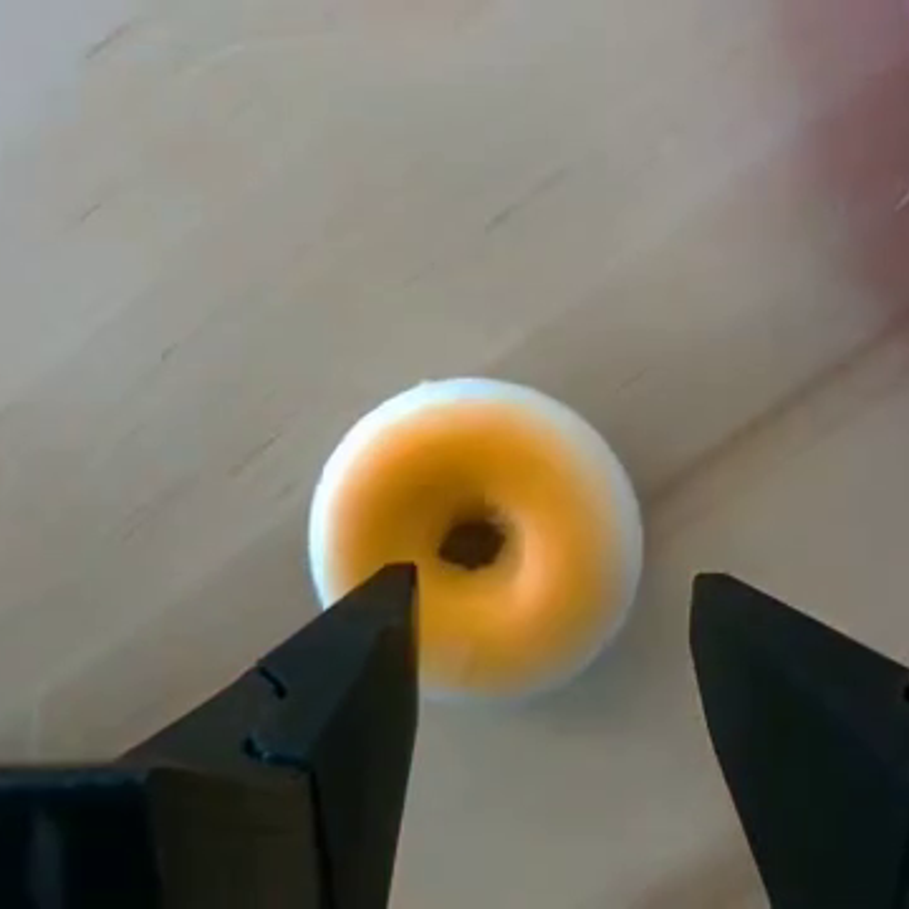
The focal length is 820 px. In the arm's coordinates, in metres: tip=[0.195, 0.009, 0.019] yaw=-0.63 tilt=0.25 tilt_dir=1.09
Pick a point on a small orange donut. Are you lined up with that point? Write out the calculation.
Small orange donut: at (475, 483)
Spot straight below the gripper: (562, 579)
Error right in the picture ≈ -0.013 m
Error up in the picture ≈ 0.015 m
Picture right, in the arm's axes = (cos(yaw), sin(yaw)) = (cos(-0.63), sin(-0.63)) = (0.808, -0.589)
Picture up, in the arm's axes = (-sin(yaw), cos(yaw)) = (0.589, 0.808)
Move = error right × picture right + error up × picture up = -0.013 × (0.808, -0.589) + 0.015 × (0.589, 0.808) = (-0.002, 0.020) m
Goal = tip + move = (0.195, 0.009) + (-0.002, 0.020) = (0.193, 0.029) m
Distance to move = √((-0.002)² + 0.020²) = 0.02010 m
Lined up (within 0.02 m)? 0.02010 ≥ 0.02, so no
